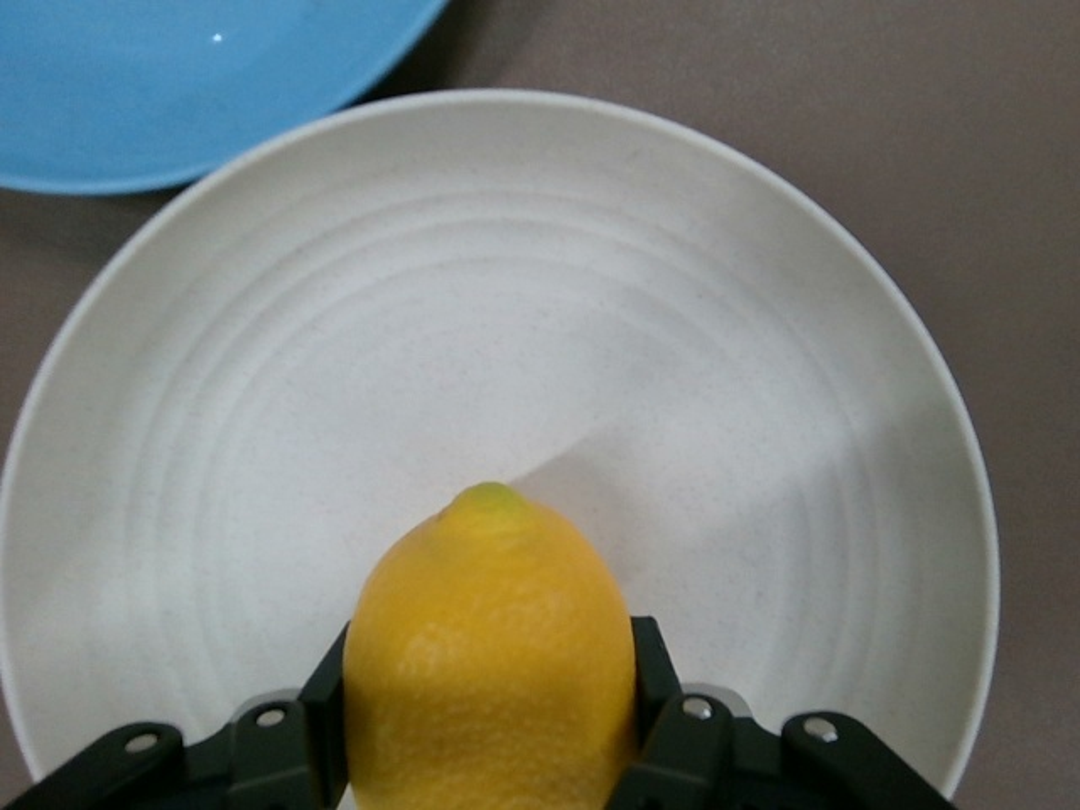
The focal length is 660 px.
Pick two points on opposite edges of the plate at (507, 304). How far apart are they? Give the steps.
True size ≈ 20.7 cm
Edges: (15, 430), (978, 448)
Size in the image = √((978 − 15)² + (448 − 430)²) = 963 px
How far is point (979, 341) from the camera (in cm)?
17.5
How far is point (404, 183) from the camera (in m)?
0.147
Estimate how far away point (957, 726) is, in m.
0.150
